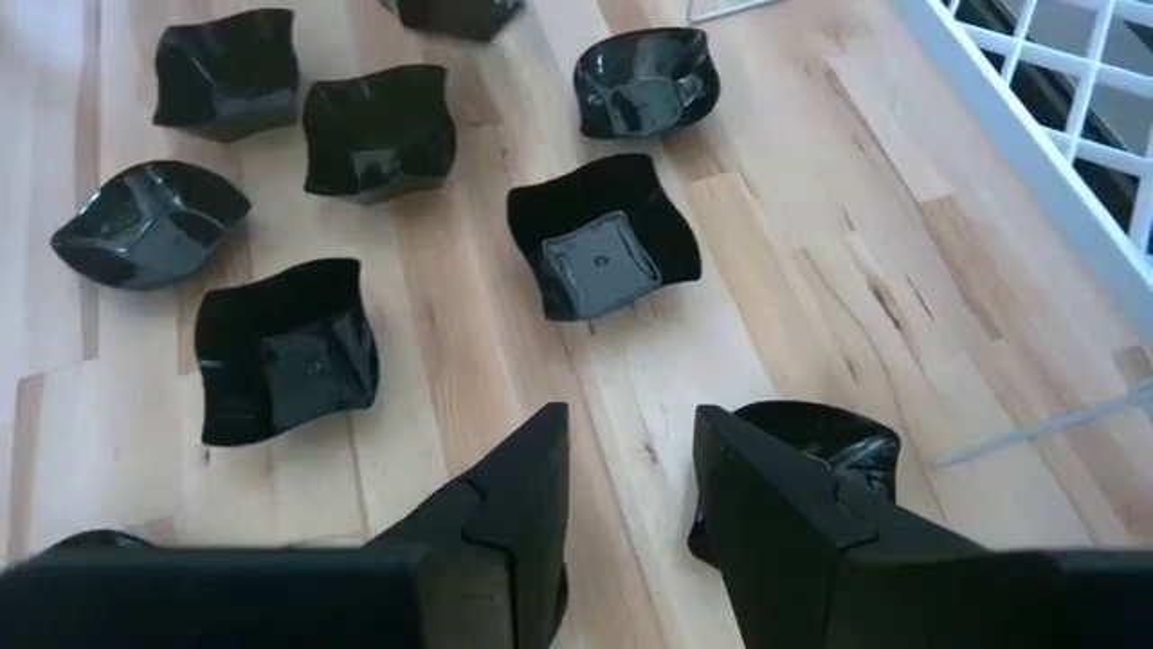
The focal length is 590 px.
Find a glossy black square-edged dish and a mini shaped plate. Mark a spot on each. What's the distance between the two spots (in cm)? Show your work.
Glossy black square-edged dish: pixel (602, 233), depth ~ 34.6 cm
Mini shaped plate: pixel (141, 237), depth ~ 33.3 cm
Offset in the image plane ~ 26.5 cm
Depth offset = 34.6 - 33.3 = 1.3 cm
Total distance = sqrt(offset in the image plane**2 + depth offset**2) = sqrt(26.5**2 + 1.3**2) = 26.5 cm
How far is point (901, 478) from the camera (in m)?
0.292
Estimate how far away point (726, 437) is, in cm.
9.0
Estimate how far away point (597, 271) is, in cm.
33.8
